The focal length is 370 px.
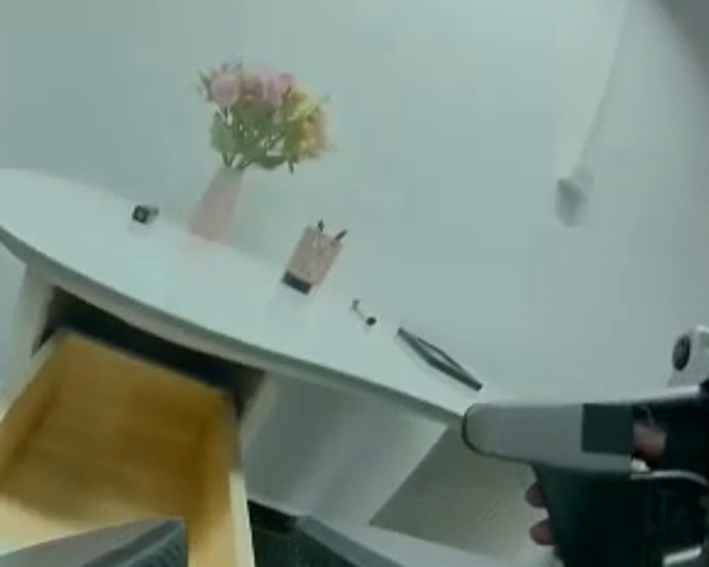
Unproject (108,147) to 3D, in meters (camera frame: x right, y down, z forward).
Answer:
(-0.541, -0.338, 0.713)

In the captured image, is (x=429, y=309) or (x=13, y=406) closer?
(x=13, y=406)

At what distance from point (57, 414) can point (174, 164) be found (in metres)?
0.620

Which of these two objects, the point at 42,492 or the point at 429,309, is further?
the point at 429,309

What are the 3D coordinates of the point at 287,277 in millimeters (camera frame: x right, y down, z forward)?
(-104, -11, 579)

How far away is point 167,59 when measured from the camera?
0.717m

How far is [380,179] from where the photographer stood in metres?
0.900

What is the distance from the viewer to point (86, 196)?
0.440m

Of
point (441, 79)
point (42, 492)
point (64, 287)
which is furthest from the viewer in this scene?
point (441, 79)

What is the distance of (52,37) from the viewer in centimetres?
62.2

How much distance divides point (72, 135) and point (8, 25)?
0.373m

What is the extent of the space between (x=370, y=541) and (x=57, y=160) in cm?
98.5

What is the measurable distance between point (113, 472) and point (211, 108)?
0.765 metres

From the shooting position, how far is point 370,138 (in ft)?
2.872

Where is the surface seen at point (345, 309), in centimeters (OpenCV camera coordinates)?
(-1.4, 4.5, 66.3)

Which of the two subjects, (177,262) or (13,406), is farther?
(177,262)

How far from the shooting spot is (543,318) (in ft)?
3.664

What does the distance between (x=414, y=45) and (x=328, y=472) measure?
1.173 meters

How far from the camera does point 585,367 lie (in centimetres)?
122.0

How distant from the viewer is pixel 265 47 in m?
0.773

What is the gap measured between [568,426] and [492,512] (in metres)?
0.619

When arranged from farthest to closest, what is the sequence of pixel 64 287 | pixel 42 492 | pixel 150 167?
pixel 150 167 → pixel 42 492 → pixel 64 287

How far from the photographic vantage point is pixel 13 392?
21.1 centimetres
